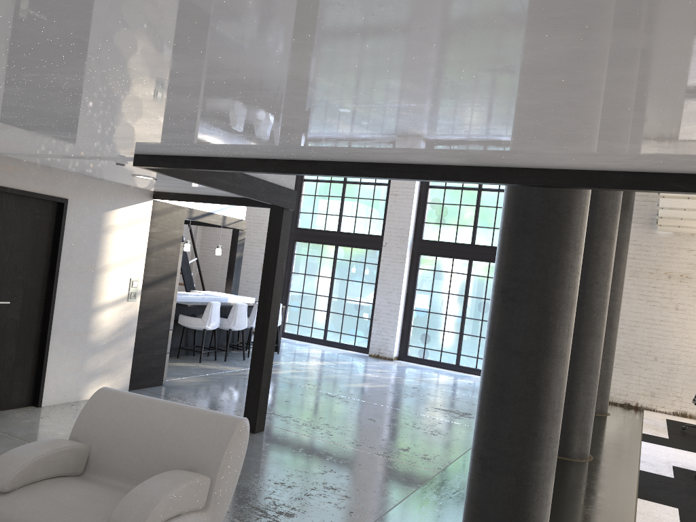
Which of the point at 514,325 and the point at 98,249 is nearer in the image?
the point at 514,325

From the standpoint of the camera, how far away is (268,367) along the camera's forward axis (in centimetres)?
589

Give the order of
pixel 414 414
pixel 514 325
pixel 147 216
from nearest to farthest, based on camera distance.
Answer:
1. pixel 514 325
2. pixel 147 216
3. pixel 414 414

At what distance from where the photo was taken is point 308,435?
6005 mm

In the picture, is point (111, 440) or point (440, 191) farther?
point (440, 191)

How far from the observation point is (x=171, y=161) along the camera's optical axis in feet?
13.1

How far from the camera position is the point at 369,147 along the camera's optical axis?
9.71ft

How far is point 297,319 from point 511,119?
1167 centimetres

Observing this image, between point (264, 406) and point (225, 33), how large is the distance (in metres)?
4.68

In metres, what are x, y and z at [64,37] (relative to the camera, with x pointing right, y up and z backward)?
(-0.89, 0.73, -1.90)

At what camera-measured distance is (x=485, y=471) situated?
3.71 m

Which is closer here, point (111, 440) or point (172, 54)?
point (172, 54)

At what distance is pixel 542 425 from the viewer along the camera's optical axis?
3.62 metres

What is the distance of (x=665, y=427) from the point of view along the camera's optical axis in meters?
8.74

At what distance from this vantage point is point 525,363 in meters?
3.63

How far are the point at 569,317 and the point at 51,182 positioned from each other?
4.69m

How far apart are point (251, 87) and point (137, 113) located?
3.12ft

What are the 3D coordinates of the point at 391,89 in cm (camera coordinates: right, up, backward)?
(15, 60, -199)

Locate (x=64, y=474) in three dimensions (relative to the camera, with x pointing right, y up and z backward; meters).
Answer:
(-1.51, -1.09, -3.21)

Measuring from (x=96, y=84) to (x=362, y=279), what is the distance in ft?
34.8

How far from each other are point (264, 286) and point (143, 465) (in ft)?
9.07

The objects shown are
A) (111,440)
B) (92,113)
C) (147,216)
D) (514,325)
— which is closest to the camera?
(92,113)

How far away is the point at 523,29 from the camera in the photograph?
1.42 metres
